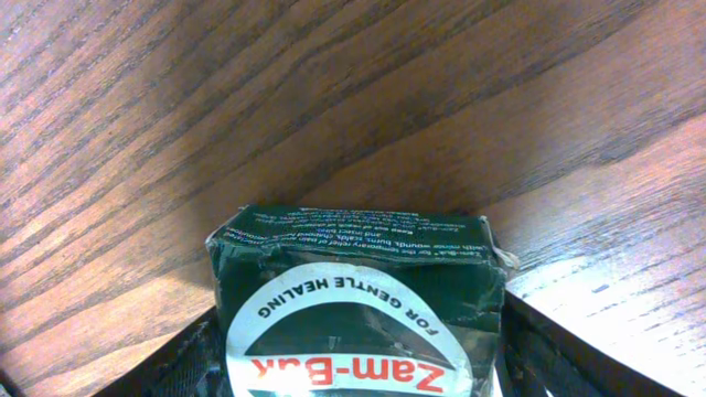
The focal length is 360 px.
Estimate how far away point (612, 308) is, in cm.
9.3
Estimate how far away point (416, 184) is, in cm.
9.1
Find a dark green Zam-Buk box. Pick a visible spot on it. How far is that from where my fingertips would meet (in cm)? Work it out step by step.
Where the fingertips would meet: at (348, 328), depth ~ 9.5 cm
Dark green Zam-Buk box: at (359, 291), depth ~ 7.3 cm
Forward = object depth - fingertip depth = 7.3 - 9.5 = -2.2 cm
Right of the fingertips ~ 0.2 cm
Down from the fingertips ~ -1.6 cm
Straight-line distance = sqrt(forward**2 + right**2 + down**2) = sqrt((-2.2)**2 + 0.2**2 + (-1.6)**2) = 2.7 cm
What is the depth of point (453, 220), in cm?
8.8
